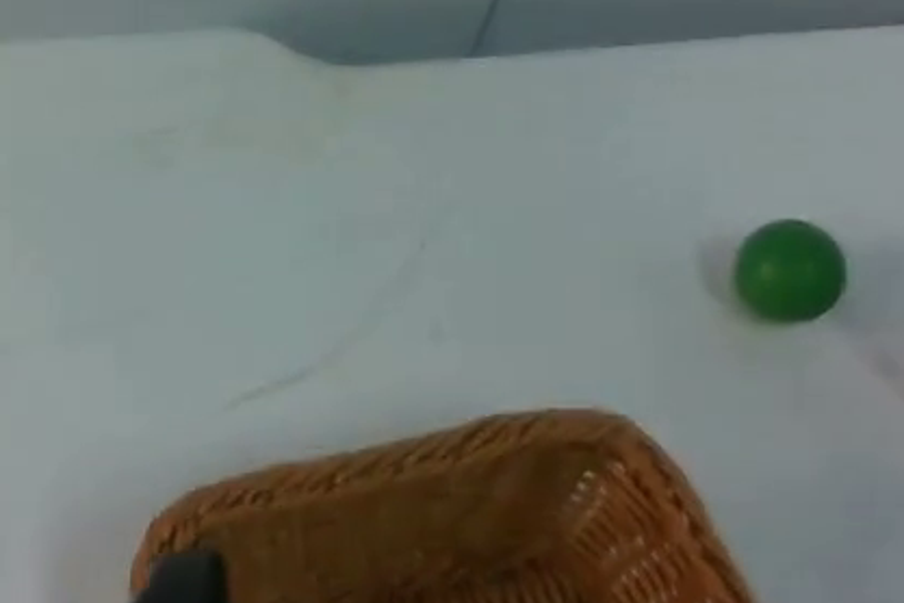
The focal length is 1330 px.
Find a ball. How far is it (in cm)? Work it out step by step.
Pixel: (790, 263)
Edge pixels: (790, 220), (790, 322)
Size in the image = 322 - 220 = 102 px
Real size ≈ 4.5 cm
Distance from the camera = focal length * real size / size in the image = 1330 * 4.5 / 102 = 58.7 cm
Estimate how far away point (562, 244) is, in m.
0.613
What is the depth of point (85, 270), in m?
0.563
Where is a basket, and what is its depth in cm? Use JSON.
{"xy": [549, 528], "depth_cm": 50.6}
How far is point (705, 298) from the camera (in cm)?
60.7
